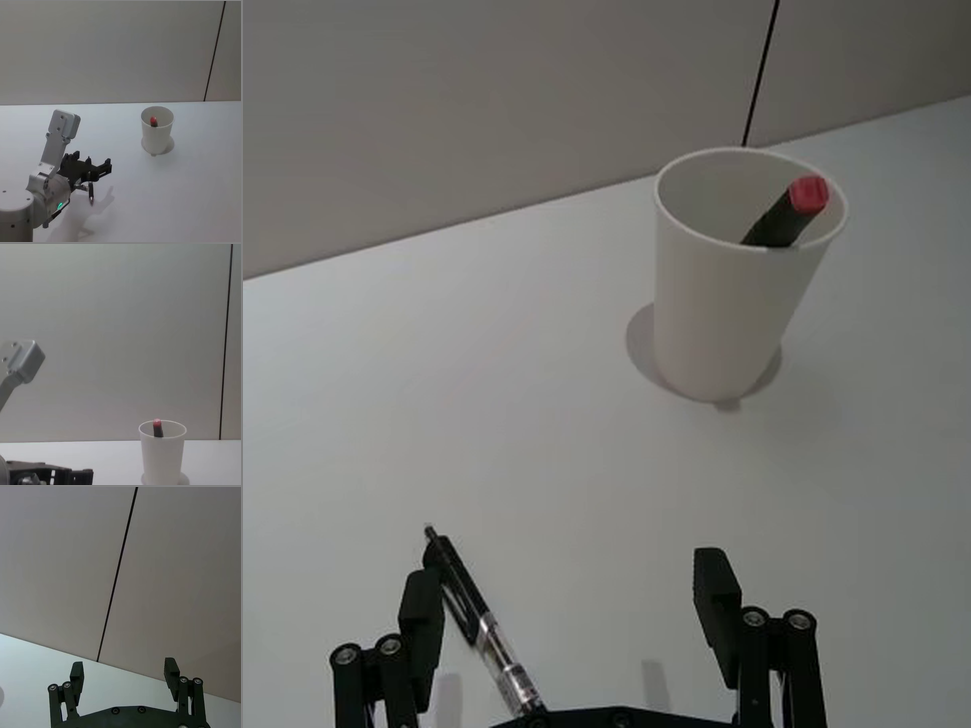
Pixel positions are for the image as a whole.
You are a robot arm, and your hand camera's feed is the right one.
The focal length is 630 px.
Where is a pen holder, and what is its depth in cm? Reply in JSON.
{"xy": [739, 271], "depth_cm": 26.6}
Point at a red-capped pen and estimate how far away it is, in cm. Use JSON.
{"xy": [789, 211], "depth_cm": 23.5}
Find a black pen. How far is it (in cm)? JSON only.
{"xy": [484, 647], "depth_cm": 25.5}
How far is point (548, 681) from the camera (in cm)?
25.2
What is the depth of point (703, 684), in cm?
25.4
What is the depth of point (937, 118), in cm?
57.6
